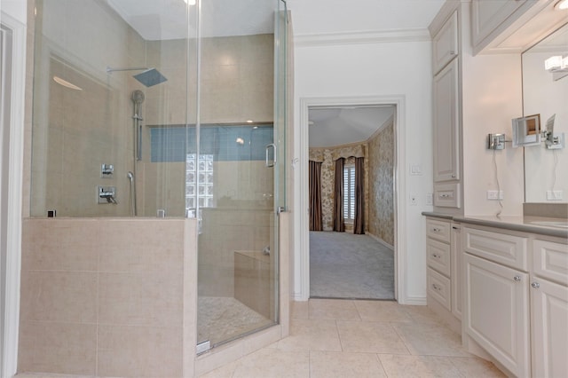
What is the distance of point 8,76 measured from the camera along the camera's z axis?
1.48 m

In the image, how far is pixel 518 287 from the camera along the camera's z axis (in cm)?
129

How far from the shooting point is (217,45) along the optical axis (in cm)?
249

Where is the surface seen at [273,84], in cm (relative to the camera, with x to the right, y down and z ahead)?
(-10, -98, 244)

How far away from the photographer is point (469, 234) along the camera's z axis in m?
1.71

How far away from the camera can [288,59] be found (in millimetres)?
2379

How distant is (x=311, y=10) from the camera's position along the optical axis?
2.37 meters

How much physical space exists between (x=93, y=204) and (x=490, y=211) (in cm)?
310

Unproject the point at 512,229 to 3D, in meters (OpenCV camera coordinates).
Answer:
(1.19, 0.21, 1.34)

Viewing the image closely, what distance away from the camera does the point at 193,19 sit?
6.08ft

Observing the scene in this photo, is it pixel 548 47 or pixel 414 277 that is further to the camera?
pixel 414 277

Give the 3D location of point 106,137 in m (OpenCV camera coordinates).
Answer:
(-1.51, -0.44, 2.20)

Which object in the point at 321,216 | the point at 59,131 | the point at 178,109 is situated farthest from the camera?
the point at 321,216

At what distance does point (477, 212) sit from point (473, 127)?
0.69 metres

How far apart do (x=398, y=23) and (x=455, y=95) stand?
0.95 metres

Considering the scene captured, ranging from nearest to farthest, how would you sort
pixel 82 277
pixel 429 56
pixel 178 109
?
pixel 82 277, pixel 178 109, pixel 429 56

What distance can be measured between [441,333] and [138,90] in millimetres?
3256

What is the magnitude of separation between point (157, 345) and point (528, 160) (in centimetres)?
290

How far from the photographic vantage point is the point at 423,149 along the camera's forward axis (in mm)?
2590

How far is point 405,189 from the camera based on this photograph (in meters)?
2.58

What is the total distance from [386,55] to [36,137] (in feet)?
9.81

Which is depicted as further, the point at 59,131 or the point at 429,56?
the point at 429,56

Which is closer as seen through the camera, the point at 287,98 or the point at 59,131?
the point at 59,131
